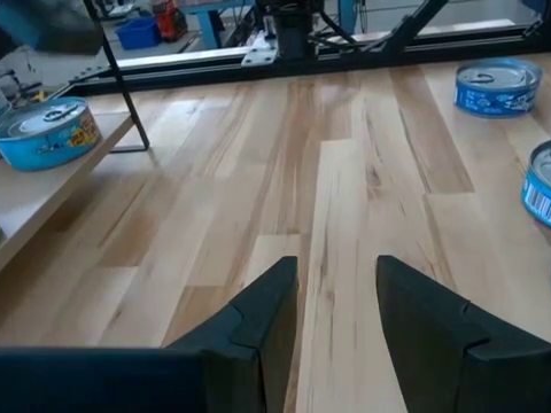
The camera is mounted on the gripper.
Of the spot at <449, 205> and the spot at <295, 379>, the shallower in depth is the spot at <295, 379>.
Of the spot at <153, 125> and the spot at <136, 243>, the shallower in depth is the spot at <136, 243>.
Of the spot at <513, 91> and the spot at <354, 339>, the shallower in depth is the spot at <354, 339>.
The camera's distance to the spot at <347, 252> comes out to 0.263 m.
